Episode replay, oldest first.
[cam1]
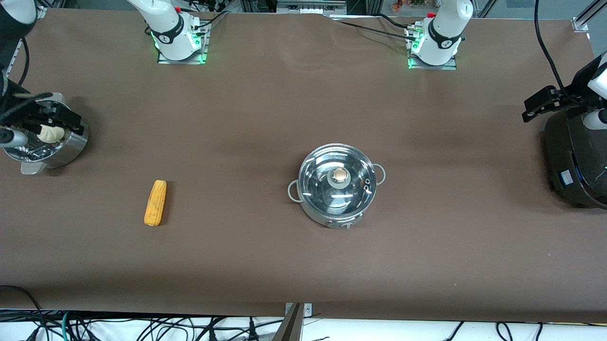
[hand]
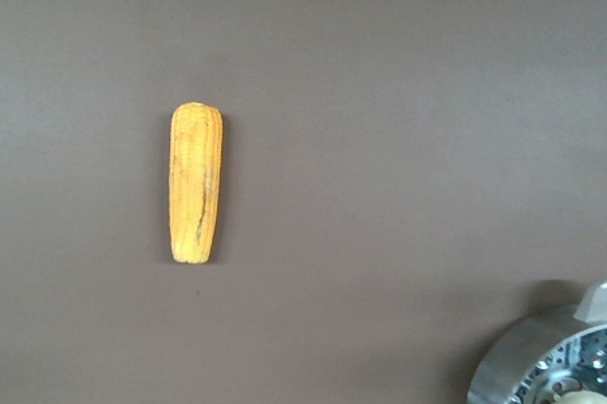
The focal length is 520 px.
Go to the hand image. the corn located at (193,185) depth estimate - 495 millimetres
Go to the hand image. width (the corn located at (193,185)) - 49 millimetres
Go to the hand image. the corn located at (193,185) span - 154 millimetres
